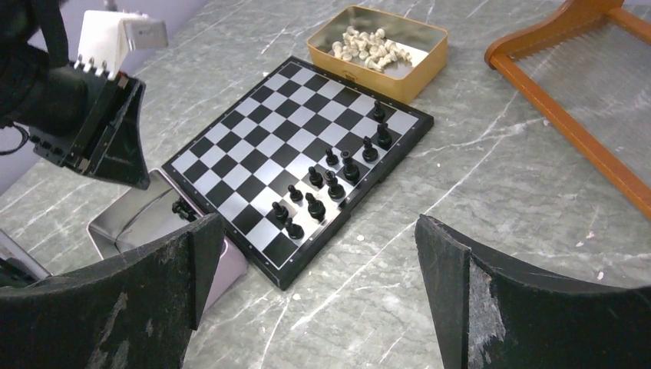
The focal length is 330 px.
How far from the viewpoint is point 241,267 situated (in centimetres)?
37.9

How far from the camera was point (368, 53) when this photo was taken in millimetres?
540

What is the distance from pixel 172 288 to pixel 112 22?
0.287 m

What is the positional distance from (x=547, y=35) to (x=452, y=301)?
48.8cm

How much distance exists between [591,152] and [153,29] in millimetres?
450

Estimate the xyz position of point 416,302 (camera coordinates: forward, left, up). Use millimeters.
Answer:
(325, -83, -117)

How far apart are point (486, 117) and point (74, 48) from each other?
735 millimetres

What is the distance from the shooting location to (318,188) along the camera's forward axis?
407 millimetres

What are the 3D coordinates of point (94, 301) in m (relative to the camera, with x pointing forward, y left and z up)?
(0.069, 0.050, -0.025)

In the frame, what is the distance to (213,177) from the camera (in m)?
0.459

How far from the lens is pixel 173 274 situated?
10.3cm

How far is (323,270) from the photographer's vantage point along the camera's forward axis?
36.5cm

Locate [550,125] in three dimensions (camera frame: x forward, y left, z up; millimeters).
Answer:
(398, -264, 69)

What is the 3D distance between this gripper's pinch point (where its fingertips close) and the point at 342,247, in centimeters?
23.3

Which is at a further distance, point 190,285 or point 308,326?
point 308,326

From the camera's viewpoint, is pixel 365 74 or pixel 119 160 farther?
pixel 365 74

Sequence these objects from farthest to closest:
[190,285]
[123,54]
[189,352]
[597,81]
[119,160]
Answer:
[597,81] → [189,352] → [119,160] → [123,54] → [190,285]

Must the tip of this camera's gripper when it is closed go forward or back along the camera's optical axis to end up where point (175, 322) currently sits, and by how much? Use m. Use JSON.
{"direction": "back", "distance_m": 0.044}

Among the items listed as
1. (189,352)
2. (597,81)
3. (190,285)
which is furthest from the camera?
(597,81)

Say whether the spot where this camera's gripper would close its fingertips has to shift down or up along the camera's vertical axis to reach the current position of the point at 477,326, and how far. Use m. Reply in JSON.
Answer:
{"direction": "down", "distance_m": 0.020}

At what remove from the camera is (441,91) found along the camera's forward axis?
469 mm

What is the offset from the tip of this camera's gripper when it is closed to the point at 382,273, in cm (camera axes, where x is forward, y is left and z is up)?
(20.0, -5.9, -7.6)

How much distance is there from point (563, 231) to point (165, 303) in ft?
1.192

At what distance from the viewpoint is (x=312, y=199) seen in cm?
36.7

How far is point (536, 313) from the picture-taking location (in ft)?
0.205

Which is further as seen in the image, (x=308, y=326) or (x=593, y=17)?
(x=593, y=17)

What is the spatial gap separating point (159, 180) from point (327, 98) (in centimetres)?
26.5
